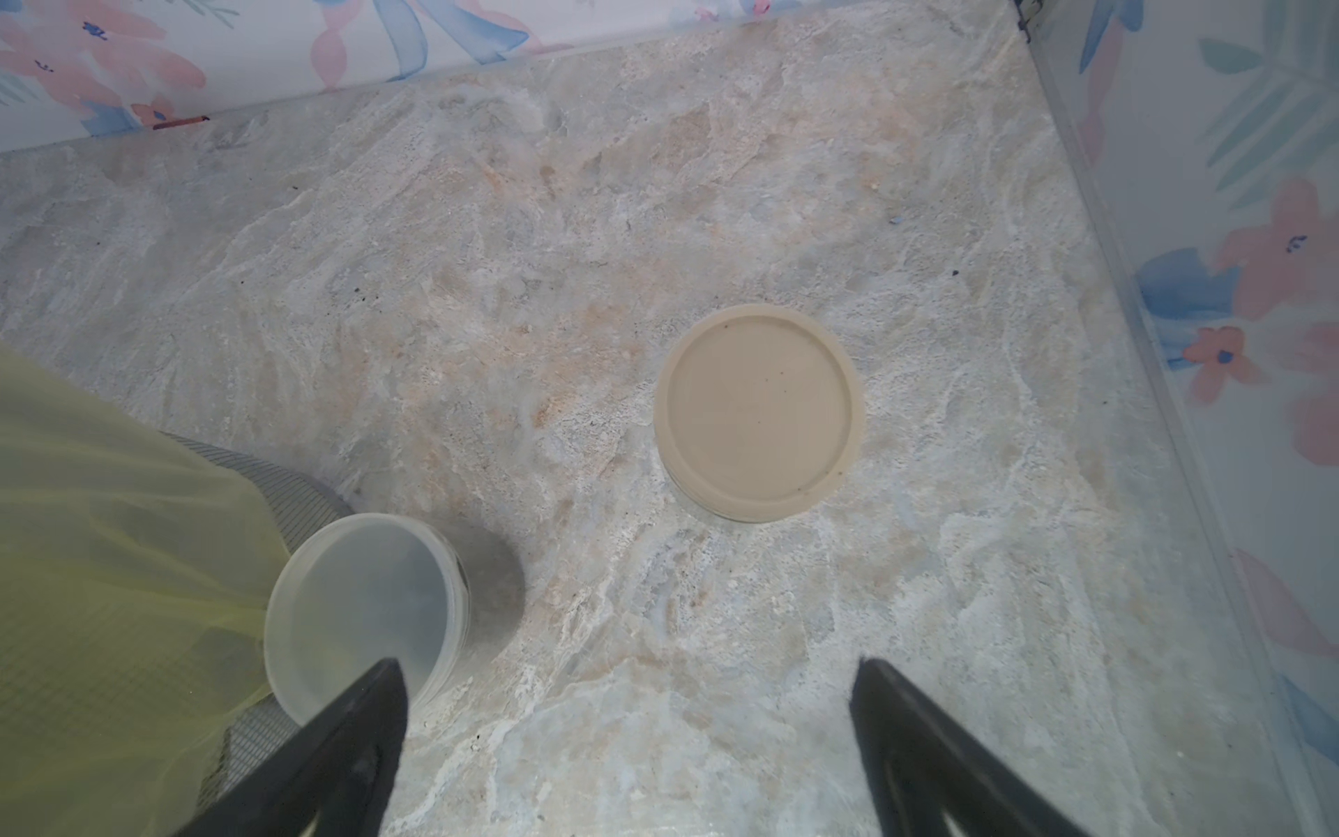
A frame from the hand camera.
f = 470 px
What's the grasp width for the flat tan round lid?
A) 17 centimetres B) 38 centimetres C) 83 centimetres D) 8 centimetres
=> D
